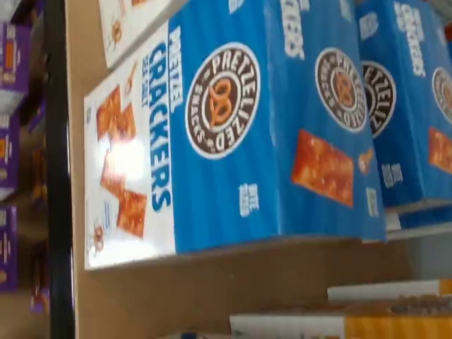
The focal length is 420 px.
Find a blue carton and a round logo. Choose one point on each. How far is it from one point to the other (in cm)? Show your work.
Blue carton: at (242, 109), depth ≈ 19.5 cm
Round logo: at (224, 88), depth ≈ 20.7 cm
Offset in the image plane ≈ 1.5 cm
Depth offset = 20.7 - 19.5 = 1.2 cm
Total distance = √(offset in the image plane² + depth offset²) = √(1.5² + 1.2²) = 1.9 cm
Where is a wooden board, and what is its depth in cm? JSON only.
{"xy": [148, 300], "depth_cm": 35.0}
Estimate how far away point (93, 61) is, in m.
0.38
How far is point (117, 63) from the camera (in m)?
0.37
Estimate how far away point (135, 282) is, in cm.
34.6
